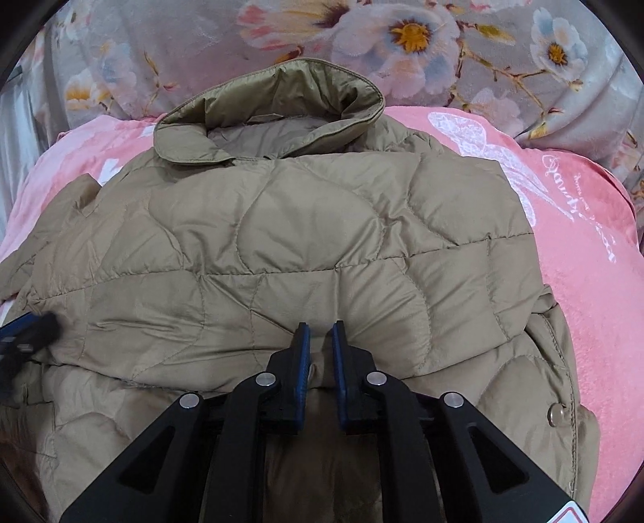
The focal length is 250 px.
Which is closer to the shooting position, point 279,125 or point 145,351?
point 145,351

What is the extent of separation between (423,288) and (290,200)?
0.09 m

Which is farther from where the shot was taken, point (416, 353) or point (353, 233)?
point (353, 233)

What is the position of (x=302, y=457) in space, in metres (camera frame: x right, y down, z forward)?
(-0.008, 0.072, 0.076)

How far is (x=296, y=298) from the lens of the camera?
114mm

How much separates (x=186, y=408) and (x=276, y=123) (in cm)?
28.4

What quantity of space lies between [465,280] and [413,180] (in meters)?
0.08

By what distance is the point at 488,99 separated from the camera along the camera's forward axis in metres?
0.31

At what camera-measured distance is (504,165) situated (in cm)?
26.9

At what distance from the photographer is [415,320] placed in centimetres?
10.4

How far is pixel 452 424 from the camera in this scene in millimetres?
50

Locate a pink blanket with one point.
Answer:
[584, 282]

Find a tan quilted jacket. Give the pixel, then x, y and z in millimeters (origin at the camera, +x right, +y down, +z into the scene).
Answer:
[306,225], at (-9, -23, 128)

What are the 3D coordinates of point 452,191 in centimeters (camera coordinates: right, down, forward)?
(8.4, -5.1, 14.2)

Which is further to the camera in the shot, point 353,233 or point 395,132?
point 395,132

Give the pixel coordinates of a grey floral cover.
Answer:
(443, 48)

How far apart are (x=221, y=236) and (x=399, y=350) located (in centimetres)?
10.6

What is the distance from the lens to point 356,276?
0.12m

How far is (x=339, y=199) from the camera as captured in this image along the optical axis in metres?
0.14

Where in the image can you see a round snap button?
(556, 414)

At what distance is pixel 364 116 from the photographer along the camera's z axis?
0.577ft
